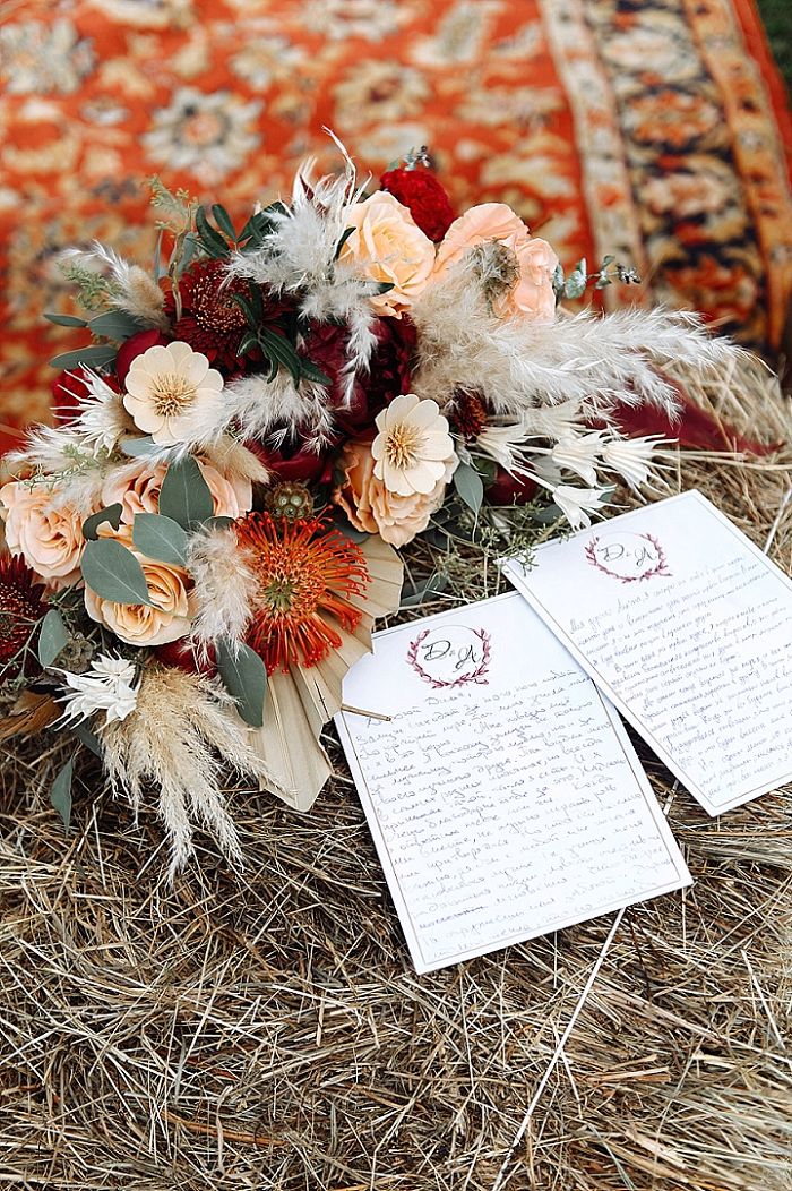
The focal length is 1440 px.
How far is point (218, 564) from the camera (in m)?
0.765
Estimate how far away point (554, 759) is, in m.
0.807
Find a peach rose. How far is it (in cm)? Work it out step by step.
Position in the image: (149, 485)
Edges: (103, 488), (251, 494)
Size in the image = √((251 − 103)² + (494 − 488)²) = 148 px
Physical size ≈ 8.1 cm
Distance from the camera = focal length × physical size ÷ size in the image = 1440 × 8.1 ÷ 148 = 78.8 cm
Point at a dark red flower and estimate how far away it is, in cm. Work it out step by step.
Position in the image: (366, 383)
Edges: (333, 408), (406, 317)
Size in the image = √((406 − 333)² + (408 − 317)²) = 117 px
Physical size ≈ 6.5 cm
Distance from the camera = focal length × physical size ÷ size in the image = 1440 × 6.5 ÷ 117 = 80.0 cm
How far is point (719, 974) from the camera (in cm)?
76.9
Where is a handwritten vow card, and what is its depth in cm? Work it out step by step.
Position in the image: (497, 782)
Edges: (411, 625), (571, 922)
Size in the image = √((571 − 411)² + (922 − 625)²) = 337 px
Physical size ≈ 18.8 cm
Distance from the camera = focal length × physical size ÷ size in the image = 1440 × 18.8 ÷ 337 = 80.3 cm
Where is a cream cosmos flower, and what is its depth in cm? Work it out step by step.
Position in the image: (172, 392)
Edges: (158, 445), (183, 343)
Size in the image = √((183 − 158)² + (445 − 343)²) = 105 px
Physical size ≈ 5.7 cm
Distance from the camera = focal length × physical size ÷ size in the image = 1440 × 5.7 ÷ 105 = 78.2 cm
